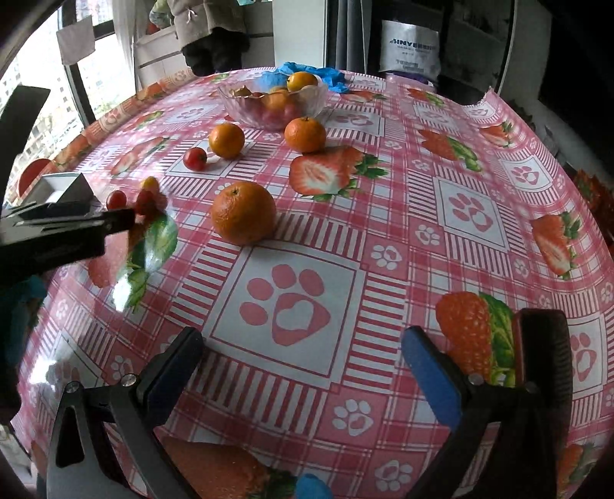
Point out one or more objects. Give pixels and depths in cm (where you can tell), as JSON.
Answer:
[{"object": "glass bowl", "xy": [273, 104]}, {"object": "large orange", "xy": [244, 213], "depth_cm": 12.4}]

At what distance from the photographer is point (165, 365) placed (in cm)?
7.3

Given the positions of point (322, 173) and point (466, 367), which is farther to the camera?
point (322, 173)

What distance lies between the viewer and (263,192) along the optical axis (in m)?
0.13

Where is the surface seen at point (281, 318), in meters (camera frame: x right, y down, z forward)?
(-0.010, 0.029, 0.120)

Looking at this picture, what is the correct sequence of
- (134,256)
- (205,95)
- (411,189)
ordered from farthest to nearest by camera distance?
(205,95)
(411,189)
(134,256)

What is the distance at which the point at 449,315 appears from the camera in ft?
0.39

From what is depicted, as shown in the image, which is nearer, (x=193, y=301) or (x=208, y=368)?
(x=208, y=368)

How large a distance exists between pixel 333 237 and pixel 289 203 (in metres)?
0.04

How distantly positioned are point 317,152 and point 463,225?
0.474 ft

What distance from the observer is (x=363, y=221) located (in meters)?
0.16

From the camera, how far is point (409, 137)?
0.23 m

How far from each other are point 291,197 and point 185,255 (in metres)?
0.09

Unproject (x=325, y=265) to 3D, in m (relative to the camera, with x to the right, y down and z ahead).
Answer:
(0.014, 0.002, 0.137)

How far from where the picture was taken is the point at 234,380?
10.2 cm

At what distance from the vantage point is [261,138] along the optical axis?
22.6 centimetres

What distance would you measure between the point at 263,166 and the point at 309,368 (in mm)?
165

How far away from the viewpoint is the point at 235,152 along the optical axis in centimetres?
19.5
